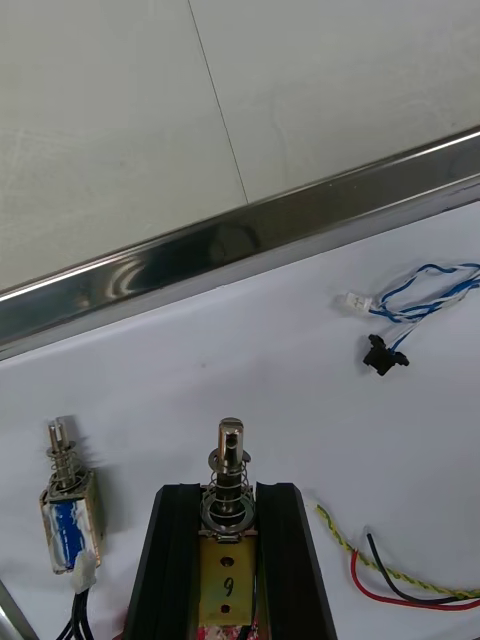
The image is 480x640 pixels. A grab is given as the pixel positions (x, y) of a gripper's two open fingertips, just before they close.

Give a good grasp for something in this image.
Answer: [[18, 518], [133, 504]]

